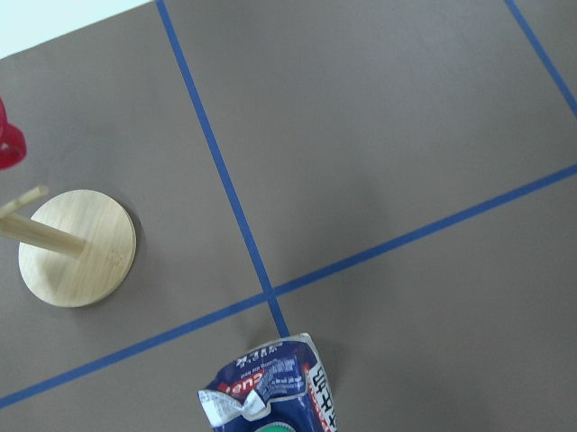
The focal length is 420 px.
(1) Is point column 35, row 269 less than 80 centimetres out from the lens? Yes or no?
Solution: yes
(2) Can you tell how far point column 206, row 105 is from the camera? Reply in plain English.
Solution: About 49 centimetres from the camera.
(3) Compute the depth of point column 186, row 155 in camera coordinates. Reply in plain English.
Solution: I'd estimate 48 centimetres.
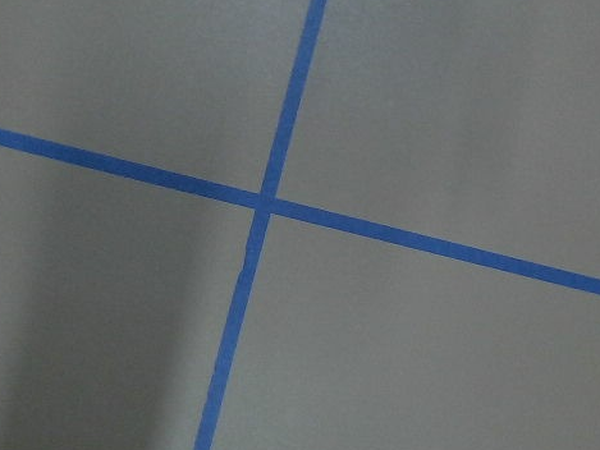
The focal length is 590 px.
(4) Is point column 83, row 200 less than 18 centimetres out from the lens? Yes or no?
Solution: no
(5) Can you tell how far point column 454, row 51 is from the camera? Reply in plain English.
Solution: About 38 centimetres from the camera.
(6) Compute the depth of point column 371, row 206 in camera coordinates. Reply in plain English.
Solution: I'd estimate 38 centimetres.
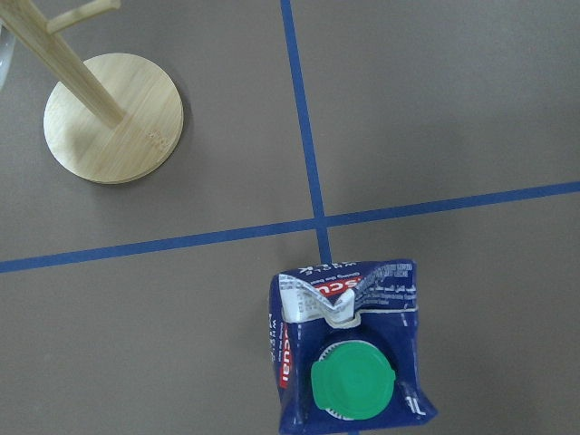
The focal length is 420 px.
(7) Is point column 15, row 275 less than 18 centimetres out from the lens? Yes or no?
Solution: no
(8) Can you tell how far point column 145, row 212 is from the camera? Reply in plain English.
Solution: About 38 centimetres from the camera.
(9) Compute the depth of point column 178, row 218 in camera coordinates. Reply in plain English.
Solution: I'd estimate 38 centimetres.
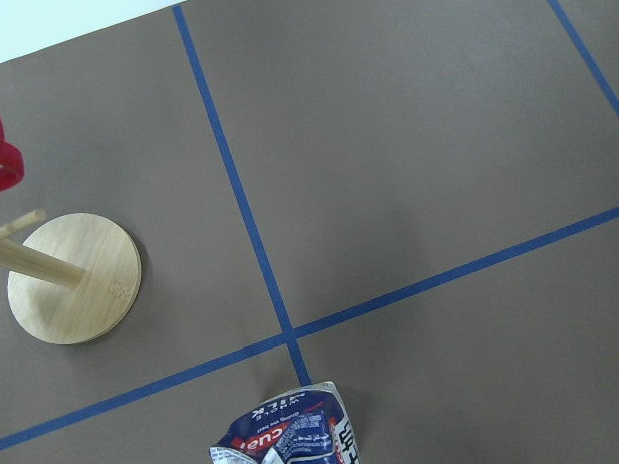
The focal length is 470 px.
(10) Is point column 456, row 215 less than 68 centimetres out from the lens? Yes or no?
Solution: yes
(11) Can you tell how far point column 220, row 131 is from the camera? Reply in plain English.
Solution: About 49 centimetres from the camera.
(12) Compute the depth of point column 78, row 295 in camera coordinates. Reply in plain English.
Solution: I'd estimate 44 centimetres.
